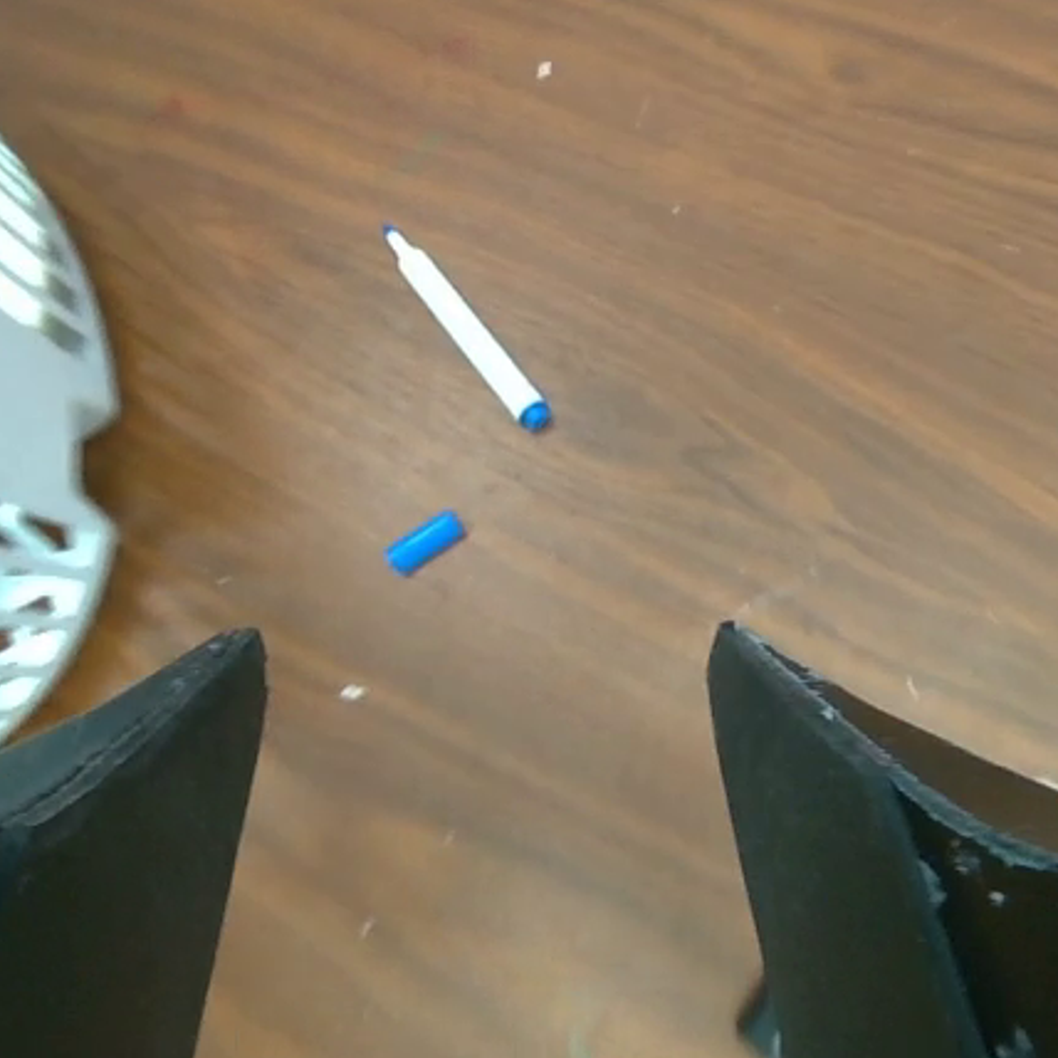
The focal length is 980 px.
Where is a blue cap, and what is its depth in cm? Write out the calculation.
Pixel: (431, 540)
Edge pixels: (391, 566), (458, 520)
Size in pixels = sqrt((458 - 391)^2 + (566 - 520)^2) = 81 px
Actual size: about 3.2 cm
Distance = focal length * actual size / size in pixels = 980 * 3.2 / 81 = 38.7 cm
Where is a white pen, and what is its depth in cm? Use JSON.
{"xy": [475, 342], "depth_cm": 39.4}
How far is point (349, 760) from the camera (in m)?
0.381
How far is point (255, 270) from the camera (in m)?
0.427
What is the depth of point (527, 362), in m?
0.394
